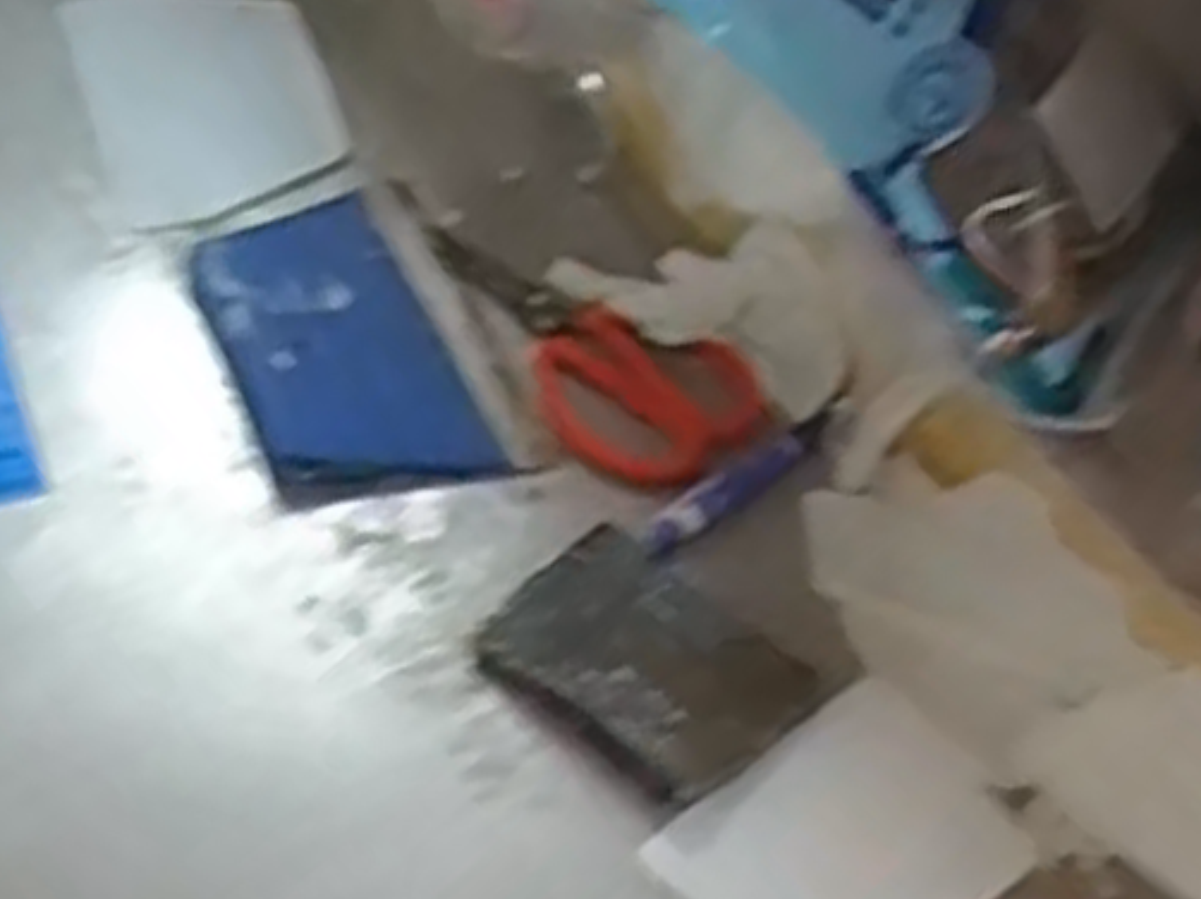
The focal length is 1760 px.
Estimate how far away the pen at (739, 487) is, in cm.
76.6
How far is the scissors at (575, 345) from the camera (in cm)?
82.1
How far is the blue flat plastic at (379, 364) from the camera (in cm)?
80.0
